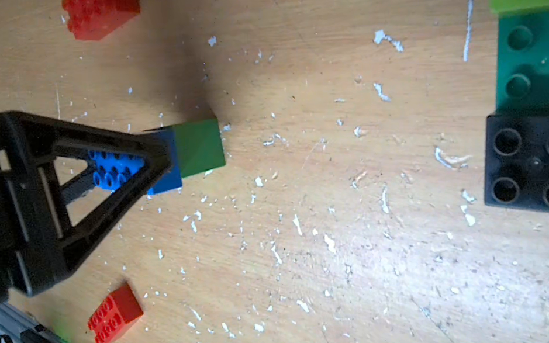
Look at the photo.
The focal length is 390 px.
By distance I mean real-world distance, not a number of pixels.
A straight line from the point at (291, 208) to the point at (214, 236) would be 8 centimeters long.
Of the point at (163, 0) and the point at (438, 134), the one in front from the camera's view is the point at (438, 134).
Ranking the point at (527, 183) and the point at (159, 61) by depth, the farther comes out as the point at (159, 61).
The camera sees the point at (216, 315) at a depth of 31 centimeters.
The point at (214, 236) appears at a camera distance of 30 centimeters.
